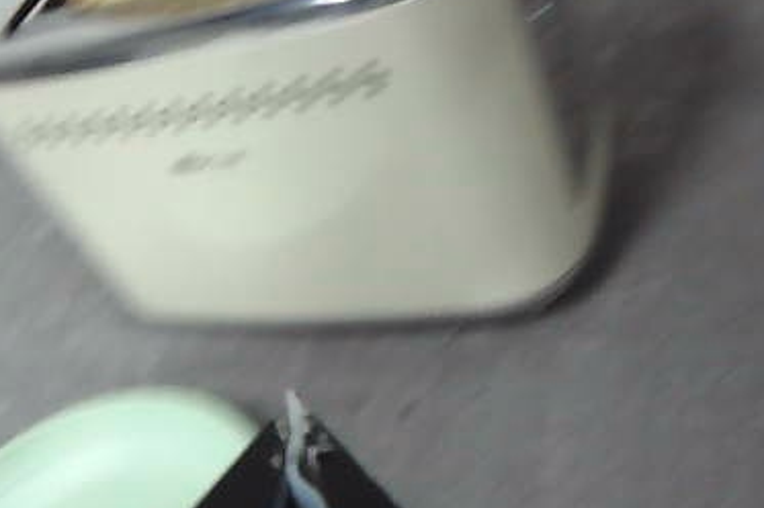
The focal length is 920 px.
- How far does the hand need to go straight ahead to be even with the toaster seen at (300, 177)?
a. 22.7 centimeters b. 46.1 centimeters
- a.
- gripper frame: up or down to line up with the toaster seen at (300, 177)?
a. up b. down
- b.
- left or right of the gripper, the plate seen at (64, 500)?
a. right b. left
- b.
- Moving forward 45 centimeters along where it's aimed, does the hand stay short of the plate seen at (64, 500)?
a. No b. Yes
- a.
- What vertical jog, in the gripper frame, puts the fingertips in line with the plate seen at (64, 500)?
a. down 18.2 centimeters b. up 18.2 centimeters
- a.
